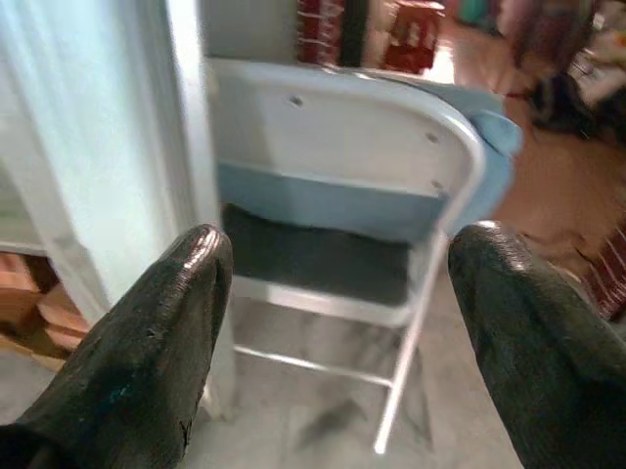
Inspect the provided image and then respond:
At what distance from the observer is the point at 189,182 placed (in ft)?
1.131

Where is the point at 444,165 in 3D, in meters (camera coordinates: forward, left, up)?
(0.466, -0.154, 0.076)

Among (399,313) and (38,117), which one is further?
(399,313)

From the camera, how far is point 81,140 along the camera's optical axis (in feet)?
1.000

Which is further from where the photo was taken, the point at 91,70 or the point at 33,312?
the point at 33,312

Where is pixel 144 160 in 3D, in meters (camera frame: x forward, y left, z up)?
(0.339, 0.144, 0.060)

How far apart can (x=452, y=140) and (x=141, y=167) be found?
313mm

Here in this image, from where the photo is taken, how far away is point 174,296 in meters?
0.069

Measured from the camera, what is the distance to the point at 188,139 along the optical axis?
0.319 meters

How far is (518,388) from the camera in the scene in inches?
2.77

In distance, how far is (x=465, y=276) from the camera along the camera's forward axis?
9.2 centimetres

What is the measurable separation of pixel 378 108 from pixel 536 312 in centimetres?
37.2

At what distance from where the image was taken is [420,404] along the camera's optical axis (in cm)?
89.5

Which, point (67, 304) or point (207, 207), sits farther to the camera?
point (67, 304)

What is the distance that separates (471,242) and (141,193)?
1.074 ft

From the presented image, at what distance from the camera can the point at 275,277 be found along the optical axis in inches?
25.74

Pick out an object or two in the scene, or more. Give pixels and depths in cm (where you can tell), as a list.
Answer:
- blue cloth (494, 148): 44.0 cm
- folding chair (342, 224)

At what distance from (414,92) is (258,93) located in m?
0.162
